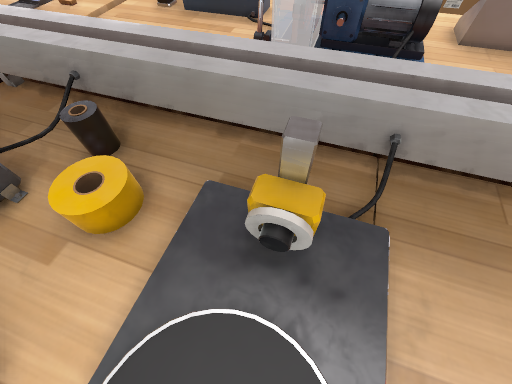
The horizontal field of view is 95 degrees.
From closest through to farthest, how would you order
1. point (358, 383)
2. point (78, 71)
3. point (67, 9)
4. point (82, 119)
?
point (358, 383) → point (82, 119) → point (78, 71) → point (67, 9)

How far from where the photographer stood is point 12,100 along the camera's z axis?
22.49 inches

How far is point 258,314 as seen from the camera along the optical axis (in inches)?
9.98

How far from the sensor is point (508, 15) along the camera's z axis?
61.3cm

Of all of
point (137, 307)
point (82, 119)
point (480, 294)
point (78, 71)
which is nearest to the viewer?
point (137, 307)

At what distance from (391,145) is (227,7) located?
2.683 ft

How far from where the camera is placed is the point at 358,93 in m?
0.327

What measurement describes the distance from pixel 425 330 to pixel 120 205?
17.15 inches

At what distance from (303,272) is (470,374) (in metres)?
0.212

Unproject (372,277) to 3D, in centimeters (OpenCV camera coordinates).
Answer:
(13.5, 9.9, 27.3)

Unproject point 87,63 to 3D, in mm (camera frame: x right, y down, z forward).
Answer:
(-311, -237, 434)

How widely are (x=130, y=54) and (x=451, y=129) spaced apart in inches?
19.94

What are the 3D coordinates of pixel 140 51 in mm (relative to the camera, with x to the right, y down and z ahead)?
(-200, -244, 408)

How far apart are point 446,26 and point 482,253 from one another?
813 millimetres

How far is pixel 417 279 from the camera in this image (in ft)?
1.047

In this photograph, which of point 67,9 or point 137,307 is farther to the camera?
point 67,9

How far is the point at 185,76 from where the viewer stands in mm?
385

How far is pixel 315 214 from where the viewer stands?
20.8cm

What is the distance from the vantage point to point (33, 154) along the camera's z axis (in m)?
0.466

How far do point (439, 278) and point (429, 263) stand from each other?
0.021 meters

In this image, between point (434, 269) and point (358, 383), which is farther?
point (434, 269)

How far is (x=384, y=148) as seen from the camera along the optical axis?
1.212 feet
